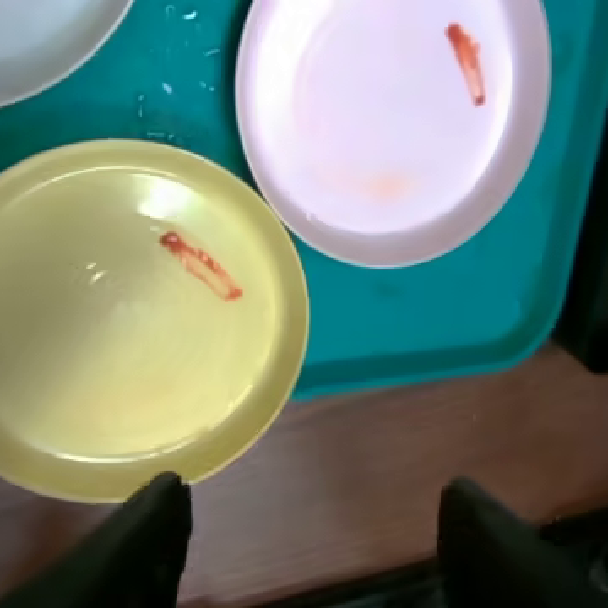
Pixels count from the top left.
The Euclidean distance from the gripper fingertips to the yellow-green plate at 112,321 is 21.9cm.
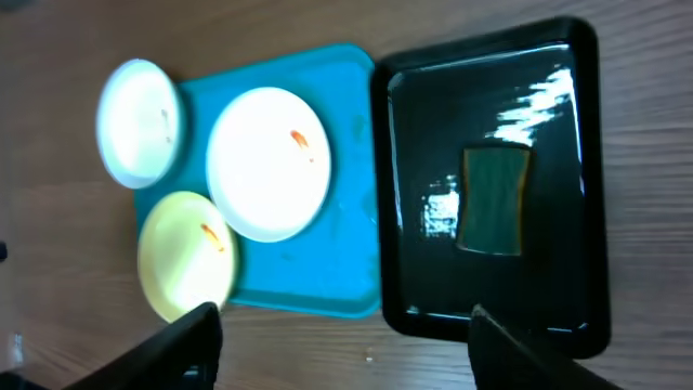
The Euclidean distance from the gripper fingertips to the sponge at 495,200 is 25.7cm.
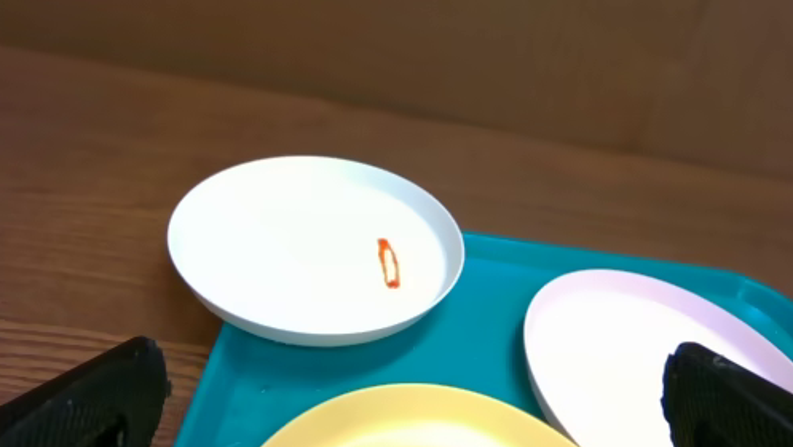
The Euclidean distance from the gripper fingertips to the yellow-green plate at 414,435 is 18.1cm.
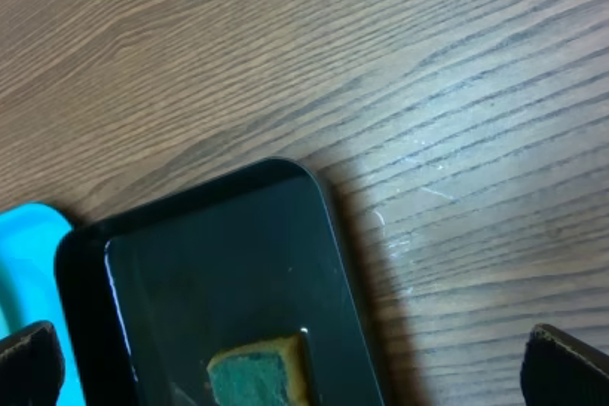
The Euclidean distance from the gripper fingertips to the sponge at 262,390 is 18.1cm.
